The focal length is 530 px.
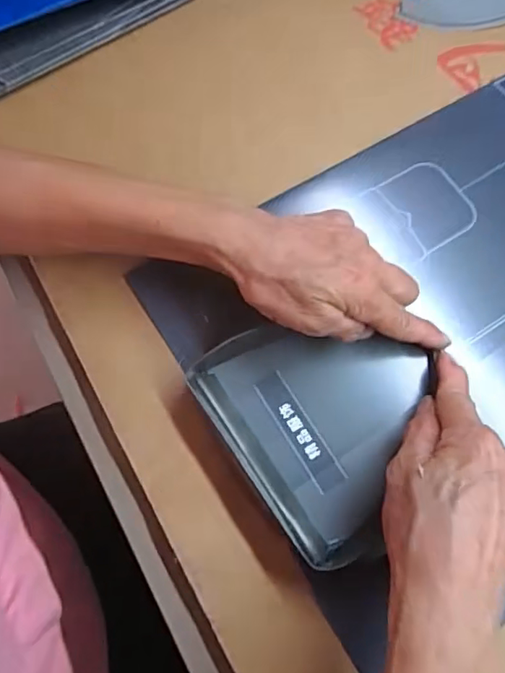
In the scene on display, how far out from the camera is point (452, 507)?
0.776 feet

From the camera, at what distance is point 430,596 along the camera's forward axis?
0.731 feet

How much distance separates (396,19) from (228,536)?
16.26 inches

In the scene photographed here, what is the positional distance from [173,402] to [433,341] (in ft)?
0.533

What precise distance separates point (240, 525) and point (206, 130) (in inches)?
10.90

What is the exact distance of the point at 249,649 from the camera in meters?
0.289

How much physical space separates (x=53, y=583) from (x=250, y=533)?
0.607ft

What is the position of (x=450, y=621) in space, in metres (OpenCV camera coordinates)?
(0.079, 0.112, 0.219)

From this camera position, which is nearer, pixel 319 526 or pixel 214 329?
pixel 319 526

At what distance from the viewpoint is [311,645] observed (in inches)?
11.36

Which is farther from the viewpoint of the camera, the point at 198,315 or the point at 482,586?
the point at 198,315

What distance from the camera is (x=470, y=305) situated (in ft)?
1.128

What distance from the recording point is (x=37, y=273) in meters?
0.340

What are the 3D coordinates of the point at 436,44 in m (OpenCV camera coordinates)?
(0.152, -0.242, 0.412)

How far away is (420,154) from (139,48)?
0.238m

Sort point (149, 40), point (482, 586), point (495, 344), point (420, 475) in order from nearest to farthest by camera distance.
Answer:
point (482, 586) < point (420, 475) < point (495, 344) < point (149, 40)

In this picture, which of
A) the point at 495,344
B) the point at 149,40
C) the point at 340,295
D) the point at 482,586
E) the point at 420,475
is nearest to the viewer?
the point at 482,586

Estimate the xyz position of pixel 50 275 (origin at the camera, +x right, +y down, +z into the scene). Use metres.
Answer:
(-0.128, -0.041, 0.340)

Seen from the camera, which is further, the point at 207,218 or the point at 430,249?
the point at 430,249

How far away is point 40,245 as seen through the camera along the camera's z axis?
30.8 cm

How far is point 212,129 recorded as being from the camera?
39.2 cm

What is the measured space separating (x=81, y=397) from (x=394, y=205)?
24.6cm

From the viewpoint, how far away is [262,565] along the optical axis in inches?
11.76
